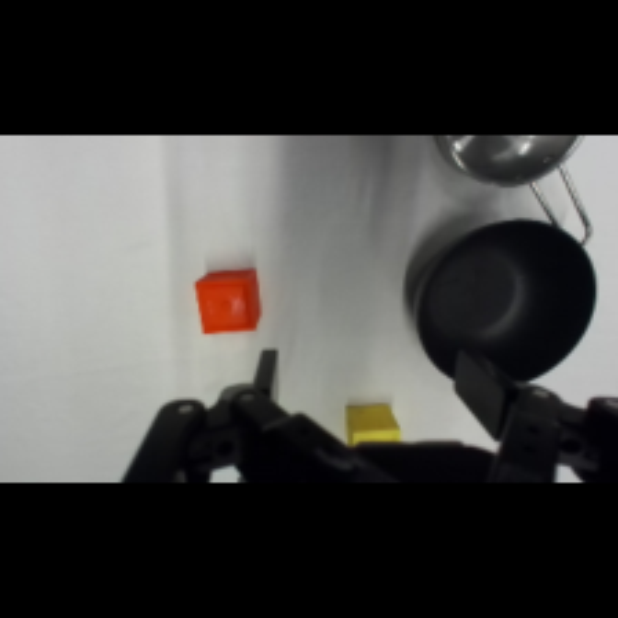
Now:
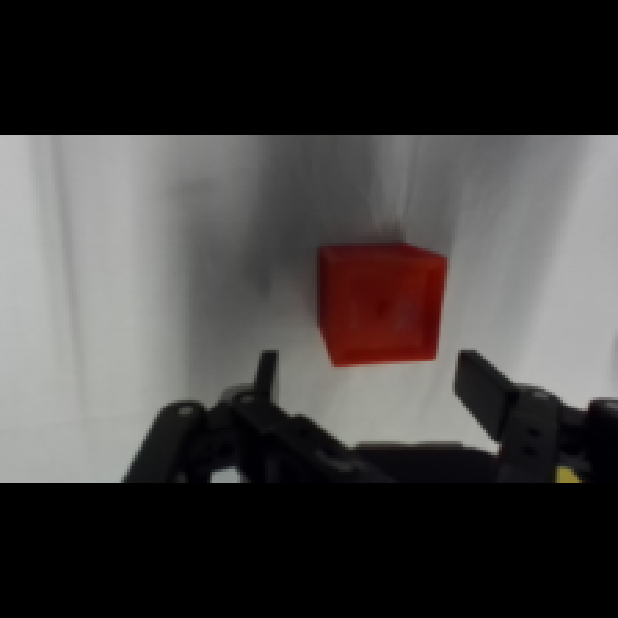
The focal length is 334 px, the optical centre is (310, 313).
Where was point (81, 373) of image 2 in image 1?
[94, 343]
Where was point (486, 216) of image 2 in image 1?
[300, 254]
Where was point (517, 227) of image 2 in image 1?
[319, 259]
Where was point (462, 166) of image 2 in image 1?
[281, 229]
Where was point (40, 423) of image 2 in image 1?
[74, 371]
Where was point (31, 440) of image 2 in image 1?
[70, 380]
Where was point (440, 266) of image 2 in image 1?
[248, 283]
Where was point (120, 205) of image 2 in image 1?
[109, 257]
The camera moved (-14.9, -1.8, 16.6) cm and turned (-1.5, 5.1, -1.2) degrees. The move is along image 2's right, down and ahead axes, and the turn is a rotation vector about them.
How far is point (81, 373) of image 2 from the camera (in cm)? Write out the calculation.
Match in image 1: (94, 343)
Lens distortion: small
Corrected for the turn = (94, 343) rotated by (1.5, -5.1, 1.2) degrees = (49, 331)
Disparity in y = 331 - 373 = -42 px
Pixels from centre = 331 - 313 = 18 px
Depth = (focal length * move down - pixels from centre * move ahead) / disparity = (334 * (-1.8) - 18 * 16.6) / (-42) = (-601.2 - 298.8) / (-42) = -900 / (-42) = 21.4 cm
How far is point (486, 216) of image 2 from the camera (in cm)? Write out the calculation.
Match in image 1: (300, 254)
Lens distortion: small
Corrected for the turn = (300, 254) rotated by (1.5, -5.1, 1.2) degrees = (271, 244)
Disparity in x = 271 - 486 = -215 px
Pixels from centre = 271 - 310 = -39 px
Depth = (focal length * move right - pixels from centre * move ahead) / disparity = (334 * (-14.9) - (-39) * 16.6) / (-215) = (-4976.6 - (-647.4)) / (-215) = -4329.2 / (-215) = 20.1 cm
